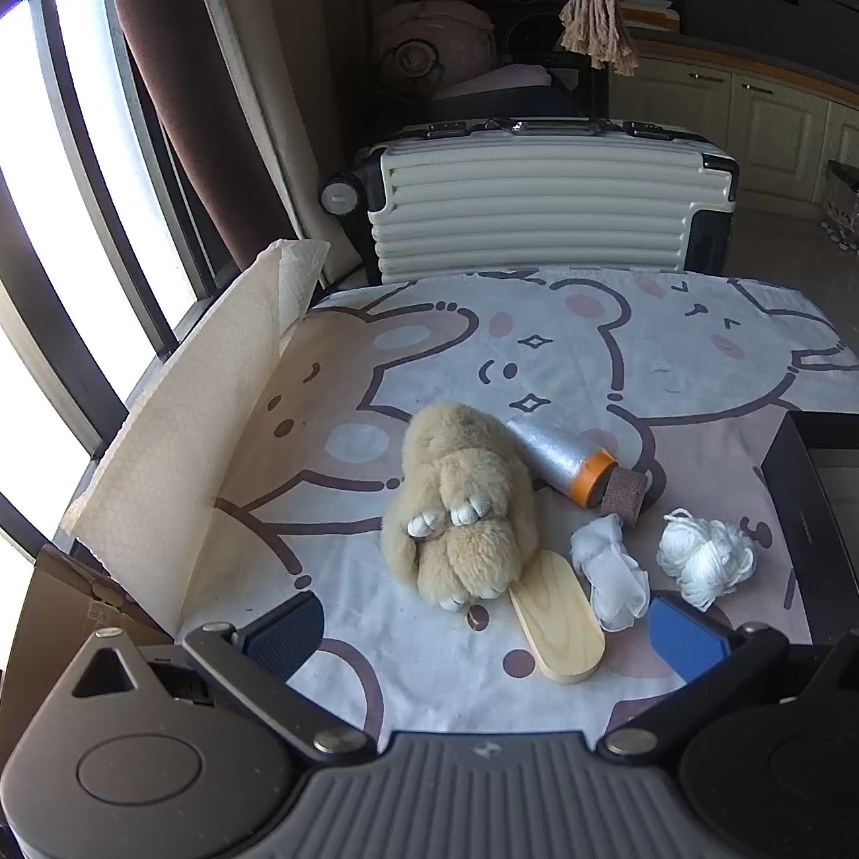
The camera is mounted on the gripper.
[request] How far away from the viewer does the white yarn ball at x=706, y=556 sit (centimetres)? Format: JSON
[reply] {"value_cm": 30.2}
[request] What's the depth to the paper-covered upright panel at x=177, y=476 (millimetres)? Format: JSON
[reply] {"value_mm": 345}
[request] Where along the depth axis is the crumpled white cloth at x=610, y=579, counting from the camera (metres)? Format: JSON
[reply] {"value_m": 0.295}
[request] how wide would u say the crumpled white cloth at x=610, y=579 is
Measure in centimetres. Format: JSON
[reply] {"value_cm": 3.3}
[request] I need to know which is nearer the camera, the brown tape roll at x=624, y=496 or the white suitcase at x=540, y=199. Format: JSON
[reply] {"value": "brown tape roll"}
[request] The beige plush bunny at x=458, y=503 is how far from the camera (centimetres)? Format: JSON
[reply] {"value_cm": 31.5}
